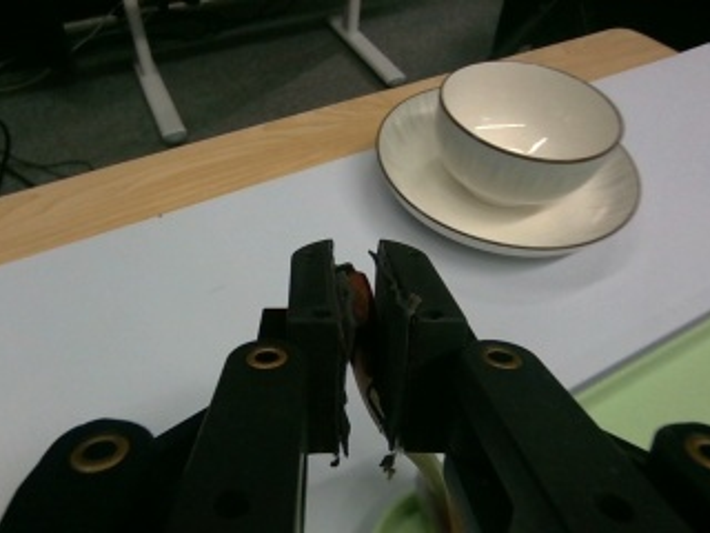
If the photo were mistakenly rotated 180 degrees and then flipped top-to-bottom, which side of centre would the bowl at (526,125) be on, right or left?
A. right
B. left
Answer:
B. left
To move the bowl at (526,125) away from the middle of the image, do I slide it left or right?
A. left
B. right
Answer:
B. right
